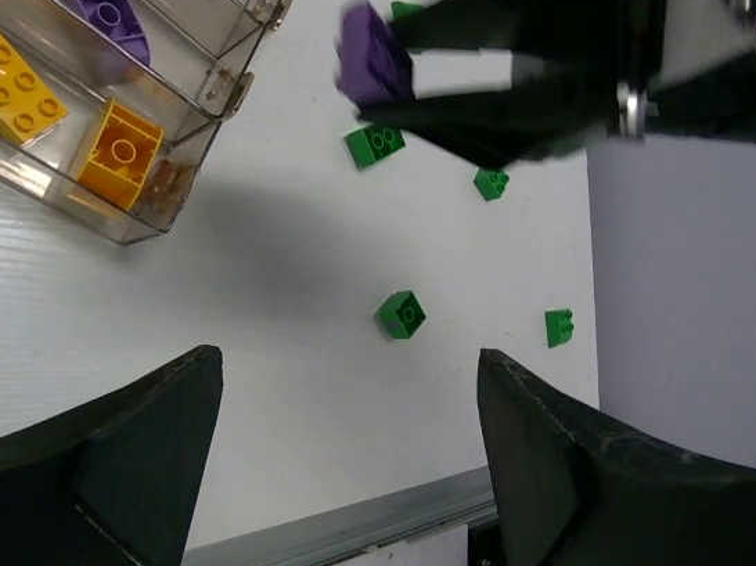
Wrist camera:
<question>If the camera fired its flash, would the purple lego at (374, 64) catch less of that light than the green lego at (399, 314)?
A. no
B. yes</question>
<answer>A.</answer>
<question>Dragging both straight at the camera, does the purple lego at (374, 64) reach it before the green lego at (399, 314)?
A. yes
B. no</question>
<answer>A.</answer>
